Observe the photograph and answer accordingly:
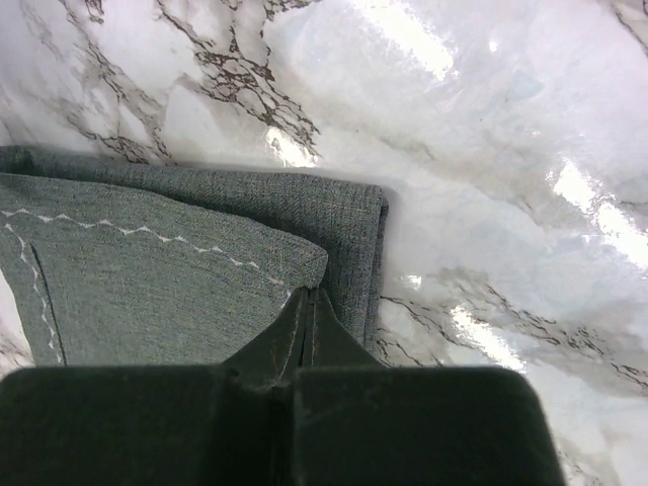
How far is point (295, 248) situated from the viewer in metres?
0.171

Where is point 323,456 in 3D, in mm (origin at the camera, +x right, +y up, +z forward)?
(0, -16, 30)

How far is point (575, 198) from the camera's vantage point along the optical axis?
0.465 ft

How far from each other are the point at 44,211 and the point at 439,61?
8.68 inches

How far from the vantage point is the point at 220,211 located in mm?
187

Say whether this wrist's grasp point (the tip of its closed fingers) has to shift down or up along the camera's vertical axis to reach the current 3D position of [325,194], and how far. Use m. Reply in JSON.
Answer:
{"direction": "up", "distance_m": 0.041}

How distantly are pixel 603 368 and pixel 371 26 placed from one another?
0.161 m

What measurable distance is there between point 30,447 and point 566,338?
17.7 cm

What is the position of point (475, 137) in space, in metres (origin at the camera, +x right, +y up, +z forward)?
(0.055, 0.040, 0.147)

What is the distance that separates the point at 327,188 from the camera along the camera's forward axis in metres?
0.167

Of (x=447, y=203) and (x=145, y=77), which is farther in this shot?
(x=145, y=77)

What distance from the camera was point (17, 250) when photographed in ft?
0.827

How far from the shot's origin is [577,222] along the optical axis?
144 mm

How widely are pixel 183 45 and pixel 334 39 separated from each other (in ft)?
0.233

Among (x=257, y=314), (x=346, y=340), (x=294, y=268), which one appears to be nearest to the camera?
(x=346, y=340)

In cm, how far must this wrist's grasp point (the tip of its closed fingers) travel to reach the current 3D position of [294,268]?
3.0

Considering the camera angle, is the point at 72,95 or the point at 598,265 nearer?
the point at 598,265

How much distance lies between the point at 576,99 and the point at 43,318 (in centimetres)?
32.8

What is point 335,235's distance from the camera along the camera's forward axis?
6.62 inches

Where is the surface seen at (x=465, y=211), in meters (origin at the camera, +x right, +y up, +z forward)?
(0.055, 0.013, 0.157)

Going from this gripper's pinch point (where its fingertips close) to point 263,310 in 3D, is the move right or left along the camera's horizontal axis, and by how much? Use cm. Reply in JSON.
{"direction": "left", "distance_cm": 2.5}

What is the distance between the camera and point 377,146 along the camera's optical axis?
16.0 cm

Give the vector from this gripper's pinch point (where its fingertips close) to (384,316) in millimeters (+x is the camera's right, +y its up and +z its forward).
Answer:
(33, -13, 35)

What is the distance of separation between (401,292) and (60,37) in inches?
8.27

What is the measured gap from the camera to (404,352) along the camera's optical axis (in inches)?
7.35

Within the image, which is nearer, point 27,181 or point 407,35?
point 407,35

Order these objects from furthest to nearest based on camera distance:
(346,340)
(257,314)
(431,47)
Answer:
(257,314) → (431,47) → (346,340)
